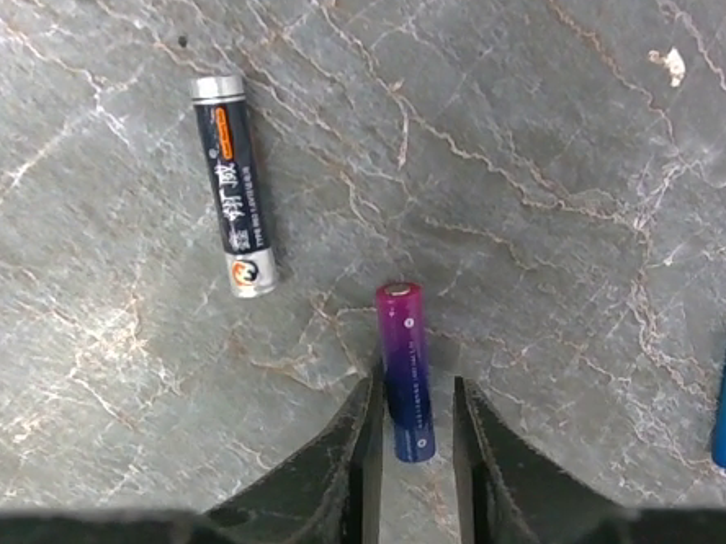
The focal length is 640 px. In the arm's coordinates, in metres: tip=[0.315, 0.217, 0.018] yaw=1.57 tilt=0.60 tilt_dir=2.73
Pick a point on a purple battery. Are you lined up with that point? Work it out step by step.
Purple battery: pixel (401, 319)
Where the gripper would land if it went straight down: (415, 391)
Gap right in the image ≈ -0.004 m
Gap up in the image ≈ 0.019 m
Image right, in the arm's axes = (cos(yaw), sin(yaw)) = (cos(1.57), sin(1.57)) = (0.001, 1.000)
Image up, in the arm's axes = (-sin(yaw), cos(yaw)) = (-1.000, 0.001)
Move = gap right × image right + gap up × image up = -0.004 × (0.001, 1.000) + 0.019 × (-1.000, 0.001) = (-0.019, -0.004) m
Goal = tip + move = (0.315, 0.217) + (-0.019, -0.004) = (0.296, 0.213) m
Distance to move = √((-0.019)² + (-0.004)²) = 0.019 m
Lined up (within 0.02 m)? 0.019 < 0.02, so yes
